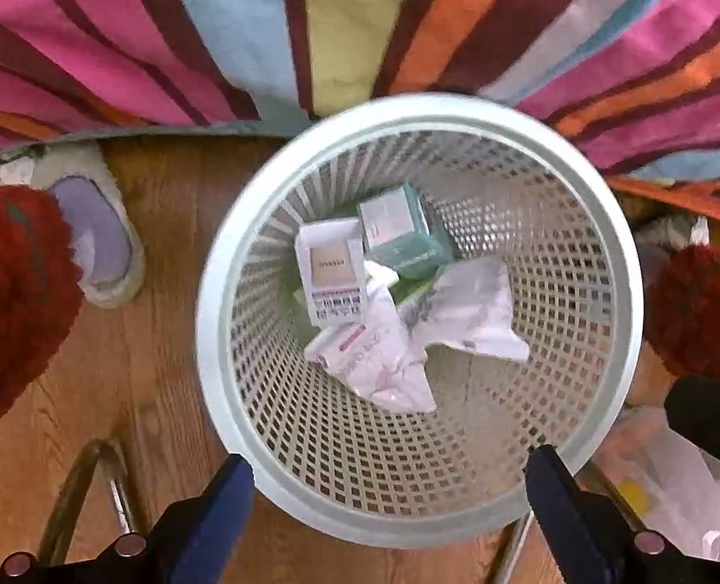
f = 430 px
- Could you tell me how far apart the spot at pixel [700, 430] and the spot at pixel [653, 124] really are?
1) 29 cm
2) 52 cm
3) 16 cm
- 3
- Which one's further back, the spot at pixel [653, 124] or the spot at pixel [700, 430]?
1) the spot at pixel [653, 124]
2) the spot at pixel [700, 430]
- 1
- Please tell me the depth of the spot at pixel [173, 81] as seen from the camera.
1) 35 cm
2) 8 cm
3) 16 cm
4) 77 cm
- 3
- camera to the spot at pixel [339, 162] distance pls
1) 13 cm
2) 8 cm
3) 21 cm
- 3
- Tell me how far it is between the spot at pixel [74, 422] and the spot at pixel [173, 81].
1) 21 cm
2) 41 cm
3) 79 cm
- 2
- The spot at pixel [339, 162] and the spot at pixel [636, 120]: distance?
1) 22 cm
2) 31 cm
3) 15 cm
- 3
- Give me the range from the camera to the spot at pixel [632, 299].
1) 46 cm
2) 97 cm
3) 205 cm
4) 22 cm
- 4
